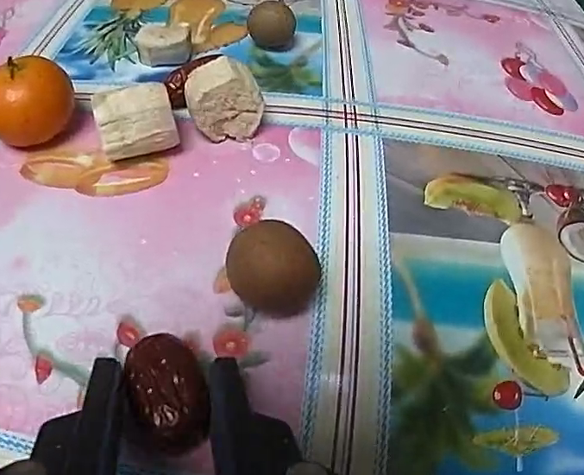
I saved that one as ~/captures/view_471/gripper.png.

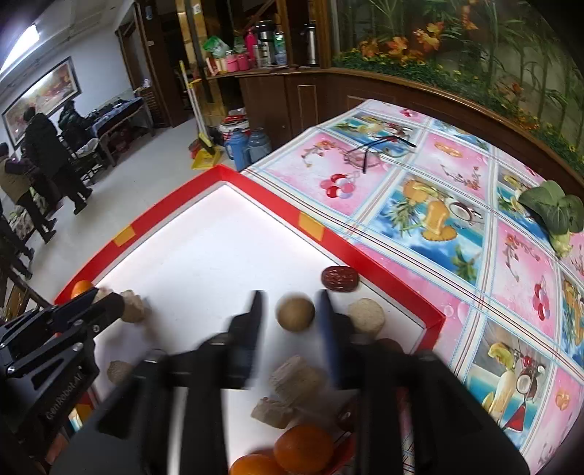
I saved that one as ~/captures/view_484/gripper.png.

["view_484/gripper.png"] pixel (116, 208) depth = 66.4 inches
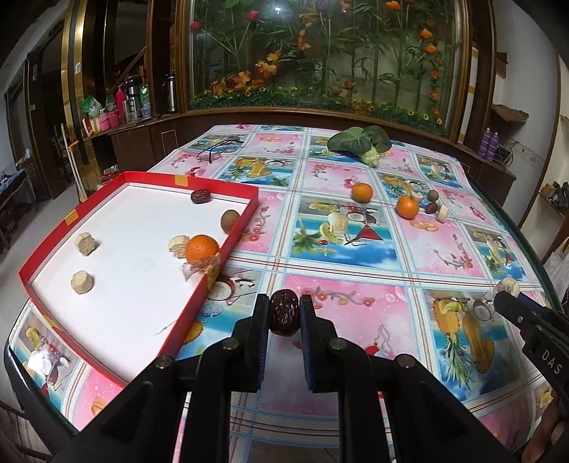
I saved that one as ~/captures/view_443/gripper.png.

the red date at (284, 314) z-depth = 4.3 inches
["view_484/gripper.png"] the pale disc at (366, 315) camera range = 5.4 inches
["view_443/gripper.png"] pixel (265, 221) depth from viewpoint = 10.8 inches
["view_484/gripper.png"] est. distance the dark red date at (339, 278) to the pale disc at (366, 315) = 1.3 inches
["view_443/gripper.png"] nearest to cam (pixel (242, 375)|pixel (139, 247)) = pixel (242, 375)
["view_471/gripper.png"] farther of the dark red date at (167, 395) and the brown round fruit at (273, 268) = the brown round fruit
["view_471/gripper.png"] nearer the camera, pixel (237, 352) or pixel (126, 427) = pixel (126, 427)
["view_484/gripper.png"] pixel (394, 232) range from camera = 7.9 inches
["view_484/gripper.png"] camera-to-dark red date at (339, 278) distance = 6.2 inches
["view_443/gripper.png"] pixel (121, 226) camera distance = 9.5 inches
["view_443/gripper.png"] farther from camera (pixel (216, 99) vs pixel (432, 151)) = pixel (216, 99)
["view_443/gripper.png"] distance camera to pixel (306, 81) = 44.6 inches
